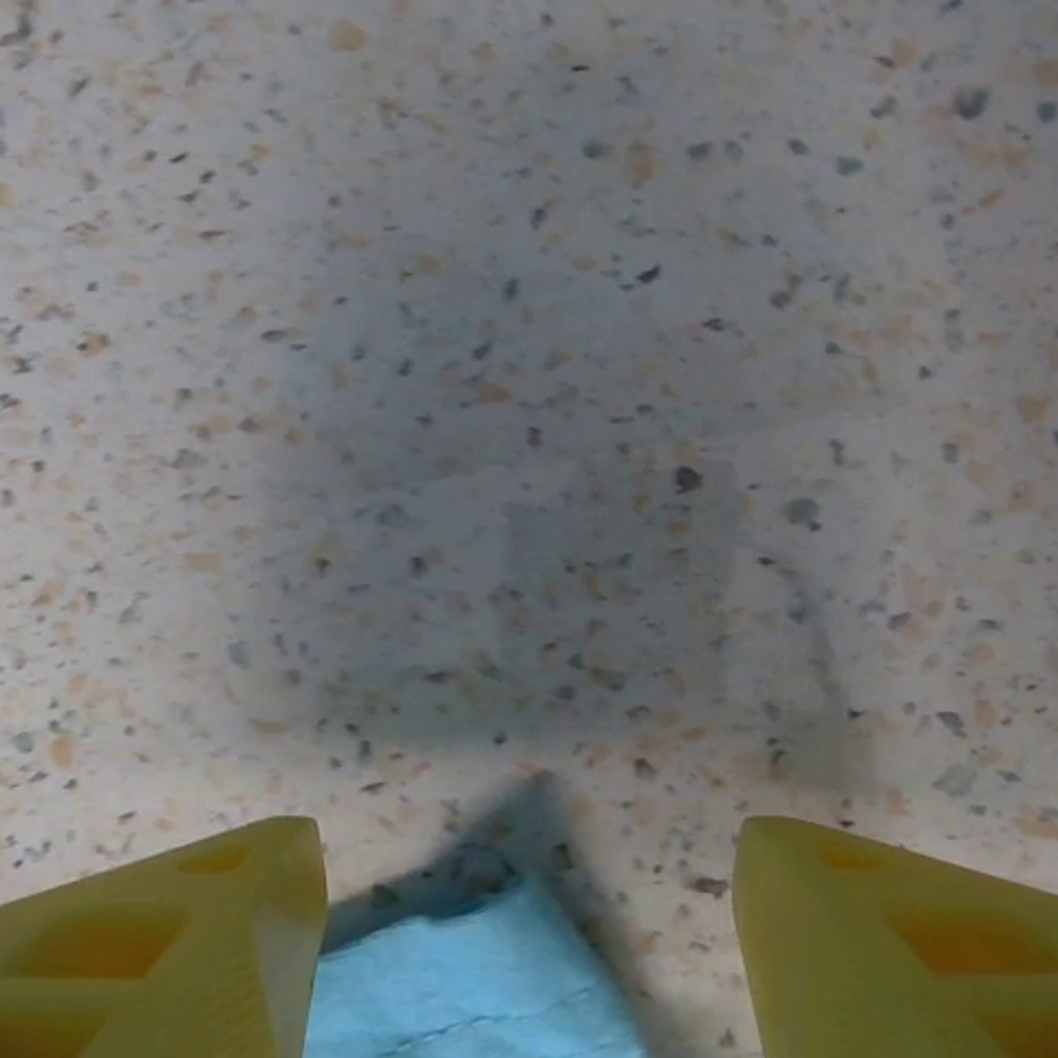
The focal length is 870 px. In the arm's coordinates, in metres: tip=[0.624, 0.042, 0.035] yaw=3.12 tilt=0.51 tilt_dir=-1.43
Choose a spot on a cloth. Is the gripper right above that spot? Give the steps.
Cloth: pixel (499, 979)
Spot straight below the gripper: (537, 821)
Offset right in the picture ≈ -0.005 m
Offset up in the picture ≈ -0.018 m
Picture right, in the arm's axes = (cos(yaw), sin(yaw)) = (cos(3.12), sin(3.12)) = (-1.000, 0.022)
Picture up, in the arm's axes = (-sin(yaw), cos(yaw)) = (-0.022, -1.000)
Move = offset right × picture right + offset up × picture up = -0.005 × (-1.000, 0.022) + (-0.018) × (-0.022, -1.000) = (0.005, 0.018) m
Goal = tip + move = (0.624, 0.042) + (0.005, 0.018) = (0.629, 0.060) m
Length of the move = √(0.005² + 0.018²) = 0.019 m
Lined up (within 0.02 m)? 0.019 < 0.02, so yes
